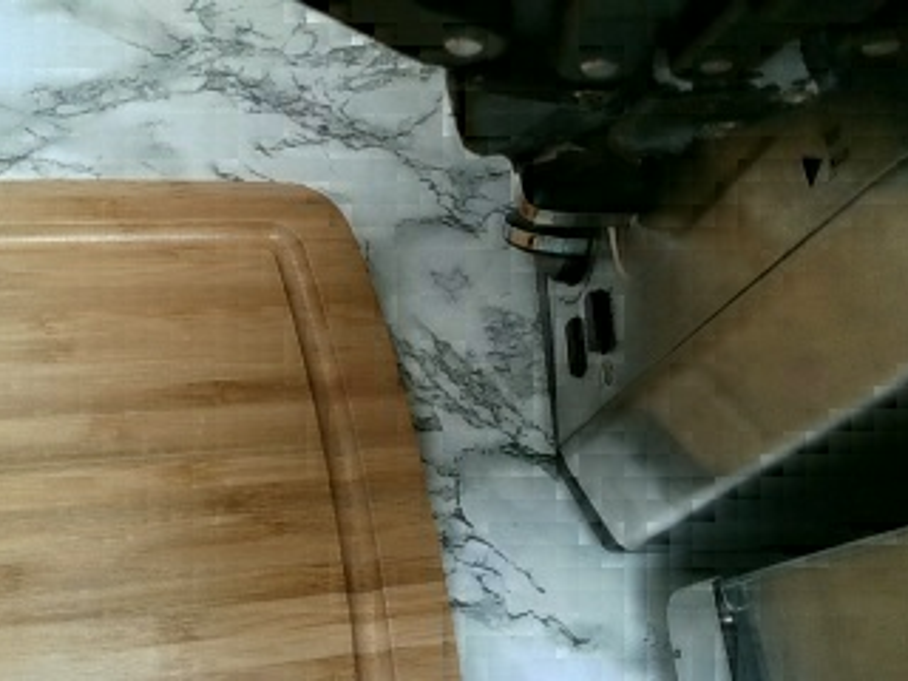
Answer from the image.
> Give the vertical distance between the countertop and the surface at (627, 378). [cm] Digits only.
7.2
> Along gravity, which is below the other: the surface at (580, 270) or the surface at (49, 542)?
surface at (49, 542)
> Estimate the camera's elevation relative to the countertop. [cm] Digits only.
24.9
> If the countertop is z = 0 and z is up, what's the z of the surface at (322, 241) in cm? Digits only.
1.9
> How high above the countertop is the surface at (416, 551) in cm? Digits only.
1.8
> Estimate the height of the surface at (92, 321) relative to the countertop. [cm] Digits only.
1.9
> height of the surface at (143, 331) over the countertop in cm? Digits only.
1.9
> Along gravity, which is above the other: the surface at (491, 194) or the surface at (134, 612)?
surface at (134, 612)
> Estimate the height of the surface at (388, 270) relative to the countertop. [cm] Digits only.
0.0
